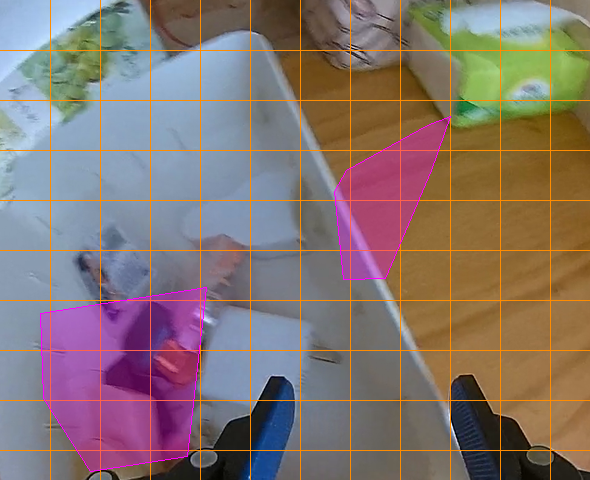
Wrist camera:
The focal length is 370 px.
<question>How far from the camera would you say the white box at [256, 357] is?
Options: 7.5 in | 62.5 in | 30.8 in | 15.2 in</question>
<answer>7.5 in</answer>
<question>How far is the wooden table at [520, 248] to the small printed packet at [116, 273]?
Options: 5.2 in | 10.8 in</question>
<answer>10.8 in</answer>
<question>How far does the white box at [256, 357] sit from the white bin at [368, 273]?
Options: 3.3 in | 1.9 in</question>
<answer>3.3 in</answer>
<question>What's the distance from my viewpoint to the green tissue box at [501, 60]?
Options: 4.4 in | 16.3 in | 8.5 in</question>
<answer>8.5 in</answer>
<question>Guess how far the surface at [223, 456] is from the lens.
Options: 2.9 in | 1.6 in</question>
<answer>2.9 in</answer>
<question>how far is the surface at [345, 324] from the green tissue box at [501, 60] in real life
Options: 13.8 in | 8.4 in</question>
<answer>8.4 in</answer>
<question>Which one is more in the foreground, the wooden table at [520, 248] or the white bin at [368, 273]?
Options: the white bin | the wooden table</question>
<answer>the white bin</answer>
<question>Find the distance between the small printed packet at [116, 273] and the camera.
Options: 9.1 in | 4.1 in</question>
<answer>9.1 in</answer>
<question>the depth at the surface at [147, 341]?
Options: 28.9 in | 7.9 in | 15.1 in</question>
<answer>7.9 in</answer>
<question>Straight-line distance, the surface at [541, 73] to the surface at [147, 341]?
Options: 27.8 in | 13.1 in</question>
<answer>13.1 in</answer>
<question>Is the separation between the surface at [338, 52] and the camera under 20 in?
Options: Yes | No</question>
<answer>Yes</answer>
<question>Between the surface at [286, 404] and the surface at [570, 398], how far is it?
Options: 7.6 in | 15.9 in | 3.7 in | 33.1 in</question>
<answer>7.6 in</answer>
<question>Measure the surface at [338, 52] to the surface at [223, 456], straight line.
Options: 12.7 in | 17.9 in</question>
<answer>12.7 in</answer>
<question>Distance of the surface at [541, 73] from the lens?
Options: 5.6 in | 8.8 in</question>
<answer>8.8 in</answer>
